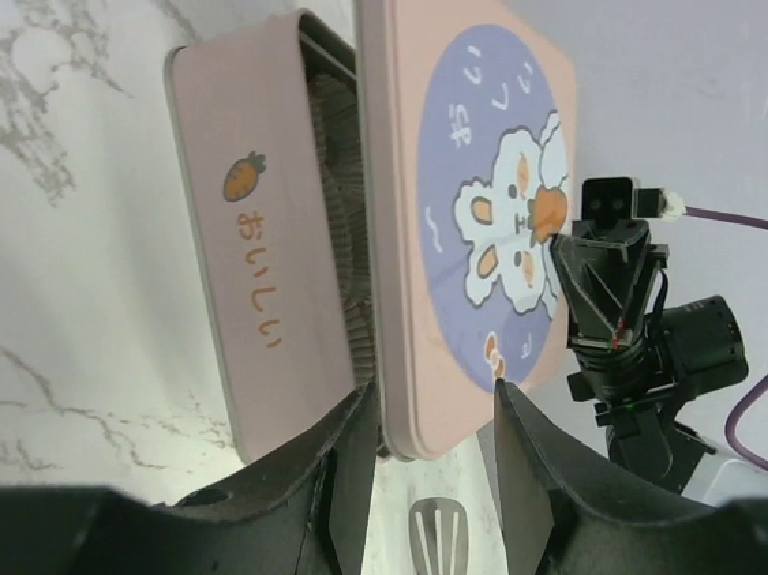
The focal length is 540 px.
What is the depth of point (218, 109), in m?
0.201
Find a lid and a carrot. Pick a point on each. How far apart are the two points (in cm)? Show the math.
Lid: pixel (468, 96), depth ≈ 20.7 cm
Carrot: pixel (242, 180), depth ≈ 20.0 cm
Difference across the image ≈ 9.2 cm
Depth difference = 20.7 - 20.0 = 0.7 cm
Total distance = √(difference across the image² + depth difference²) = √(9.2² + 0.7²) = 9.2 cm
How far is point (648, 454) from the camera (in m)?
0.404
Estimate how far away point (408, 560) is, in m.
0.372
